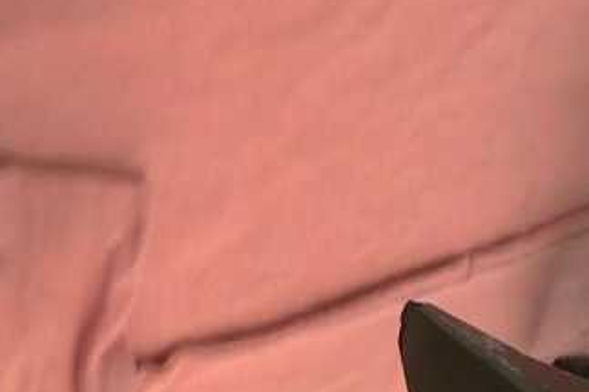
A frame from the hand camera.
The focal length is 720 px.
<question>Quick one: is the red cloth at pixel [391, 33] leftward of the tool tip?
1: No
2: Yes</question>
<answer>1</answer>
<question>What forward distance along the tool axis separates the fingertips from the red cloth at pixel [391, 33]?
1: 0.066 meters
2: 0.137 meters</question>
<answer>2</answer>
